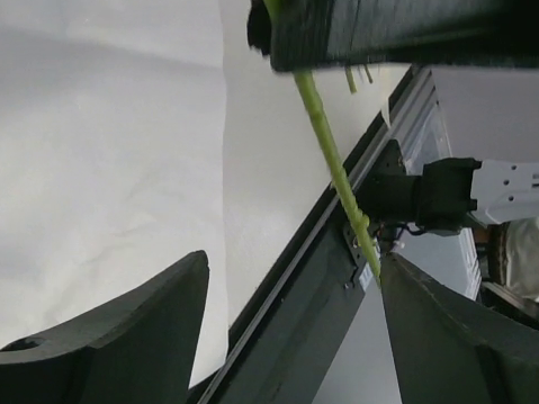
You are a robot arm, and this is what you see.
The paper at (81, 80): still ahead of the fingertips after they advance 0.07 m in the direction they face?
Yes

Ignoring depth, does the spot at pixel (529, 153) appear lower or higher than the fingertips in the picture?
Higher

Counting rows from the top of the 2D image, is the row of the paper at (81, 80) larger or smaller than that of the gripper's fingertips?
Smaller

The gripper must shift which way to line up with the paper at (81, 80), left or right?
Left

